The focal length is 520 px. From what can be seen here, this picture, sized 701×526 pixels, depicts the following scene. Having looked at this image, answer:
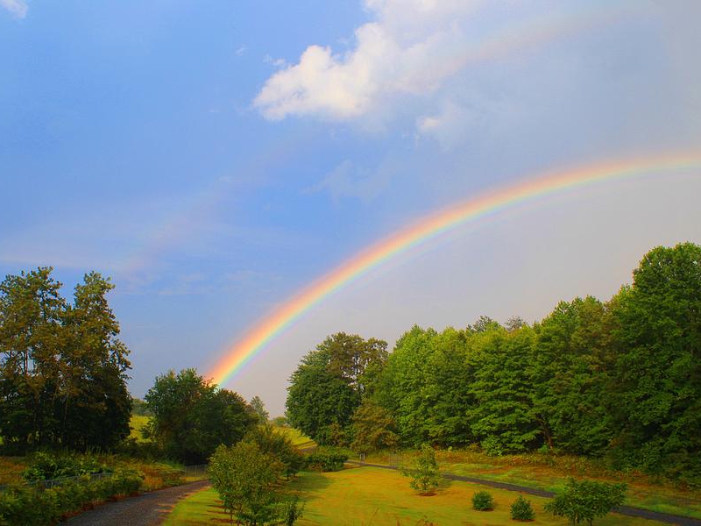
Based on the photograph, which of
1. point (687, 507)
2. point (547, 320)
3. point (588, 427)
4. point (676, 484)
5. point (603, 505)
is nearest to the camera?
point (603, 505)

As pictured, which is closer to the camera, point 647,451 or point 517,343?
point 647,451

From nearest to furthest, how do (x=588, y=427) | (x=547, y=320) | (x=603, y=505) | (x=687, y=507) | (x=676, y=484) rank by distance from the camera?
(x=603, y=505) → (x=687, y=507) → (x=676, y=484) → (x=588, y=427) → (x=547, y=320)

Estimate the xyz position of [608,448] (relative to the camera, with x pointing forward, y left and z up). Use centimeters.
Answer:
(4872, -2383, -1712)

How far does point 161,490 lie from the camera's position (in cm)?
4094

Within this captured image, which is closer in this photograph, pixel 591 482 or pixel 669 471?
pixel 591 482

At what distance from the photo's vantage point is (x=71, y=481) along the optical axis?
2584 cm

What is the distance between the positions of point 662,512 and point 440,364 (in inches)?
1803

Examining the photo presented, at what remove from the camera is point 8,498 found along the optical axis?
16.8 m

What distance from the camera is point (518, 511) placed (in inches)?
1237

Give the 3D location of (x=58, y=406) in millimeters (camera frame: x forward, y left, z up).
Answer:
(52348, 29543, -14480)

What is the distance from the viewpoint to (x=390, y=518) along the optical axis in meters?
32.2

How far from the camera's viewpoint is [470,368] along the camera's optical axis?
246 ft

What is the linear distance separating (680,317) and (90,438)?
56.8 meters

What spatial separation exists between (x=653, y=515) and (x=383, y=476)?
3394 centimetres

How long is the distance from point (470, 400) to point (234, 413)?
109 ft

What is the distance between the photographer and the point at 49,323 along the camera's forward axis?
51.6 meters

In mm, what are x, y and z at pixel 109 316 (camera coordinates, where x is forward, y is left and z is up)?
(57087, 26573, -5834)

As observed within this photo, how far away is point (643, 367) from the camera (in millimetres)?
42469

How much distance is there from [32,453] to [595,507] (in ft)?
152

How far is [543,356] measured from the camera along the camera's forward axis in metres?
59.3

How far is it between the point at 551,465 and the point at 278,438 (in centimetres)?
2850

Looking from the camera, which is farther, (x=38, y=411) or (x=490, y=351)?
(x=490, y=351)
